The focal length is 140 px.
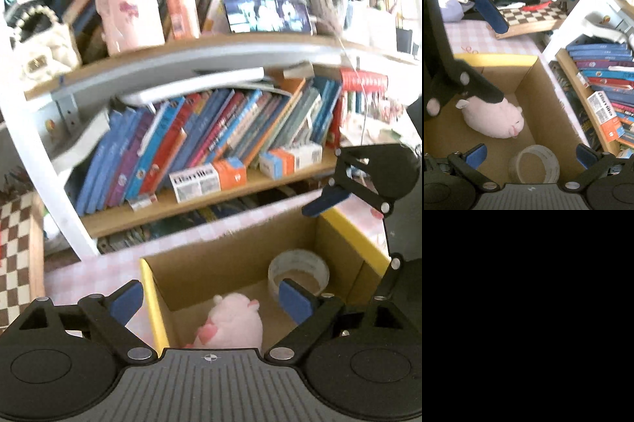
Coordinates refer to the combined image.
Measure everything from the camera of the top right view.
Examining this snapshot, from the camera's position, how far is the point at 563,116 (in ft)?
0.69

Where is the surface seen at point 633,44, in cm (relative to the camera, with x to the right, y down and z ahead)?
(20.8, -12.4, 20.5)

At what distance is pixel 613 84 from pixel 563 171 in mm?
296

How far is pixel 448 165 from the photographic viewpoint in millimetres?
72

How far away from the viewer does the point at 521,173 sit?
0.23m

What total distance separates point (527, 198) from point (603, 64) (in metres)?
0.44

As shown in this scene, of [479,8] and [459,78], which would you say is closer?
[459,78]

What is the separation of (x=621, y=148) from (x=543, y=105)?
0.984ft

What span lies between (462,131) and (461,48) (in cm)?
24.0

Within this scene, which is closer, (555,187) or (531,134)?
(555,187)

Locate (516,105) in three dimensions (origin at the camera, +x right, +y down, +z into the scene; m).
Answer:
(-0.029, 0.000, 0.313)

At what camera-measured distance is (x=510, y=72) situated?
0.25 meters

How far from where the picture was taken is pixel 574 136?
196mm

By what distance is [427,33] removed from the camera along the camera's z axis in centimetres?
4.9

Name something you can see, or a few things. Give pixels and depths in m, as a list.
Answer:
- yellow cardboard box [501,60]: 0.214 m
- pink plush [497,118]: 0.211 m
- folded wooden chessboard [530,21]: 0.401 m
- pink checked tablecloth [483,41]: 0.387 m
- tape roll [534,164]: 0.250 m

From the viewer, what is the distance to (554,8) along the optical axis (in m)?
0.45

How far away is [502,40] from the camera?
429 mm

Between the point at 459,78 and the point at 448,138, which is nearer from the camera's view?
the point at 459,78
